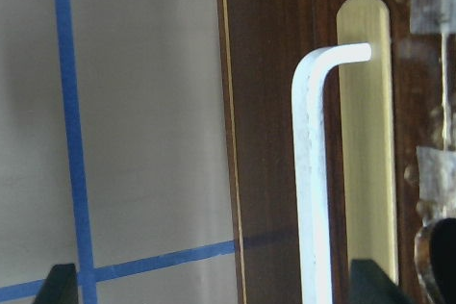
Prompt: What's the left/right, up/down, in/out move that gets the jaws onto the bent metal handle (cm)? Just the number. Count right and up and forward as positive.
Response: (+4.5, +7.4, +2.8)

